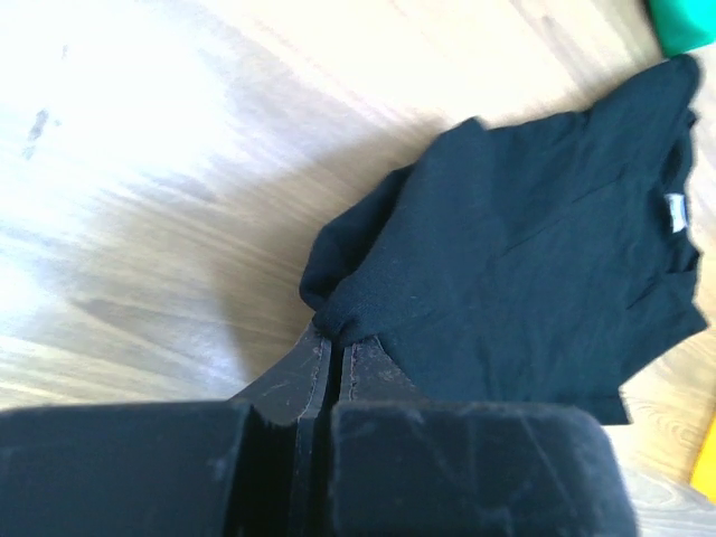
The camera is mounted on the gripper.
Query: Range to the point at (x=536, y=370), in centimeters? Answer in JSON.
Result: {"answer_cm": 35.4}
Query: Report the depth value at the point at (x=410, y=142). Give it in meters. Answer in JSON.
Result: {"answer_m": 0.267}
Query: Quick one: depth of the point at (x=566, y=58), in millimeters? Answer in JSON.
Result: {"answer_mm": 313}
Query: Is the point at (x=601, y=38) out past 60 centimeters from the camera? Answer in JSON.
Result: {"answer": false}
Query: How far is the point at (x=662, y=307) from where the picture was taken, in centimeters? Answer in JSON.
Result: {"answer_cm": 41.6}
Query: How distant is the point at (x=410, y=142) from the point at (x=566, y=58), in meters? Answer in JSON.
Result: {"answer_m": 0.148}
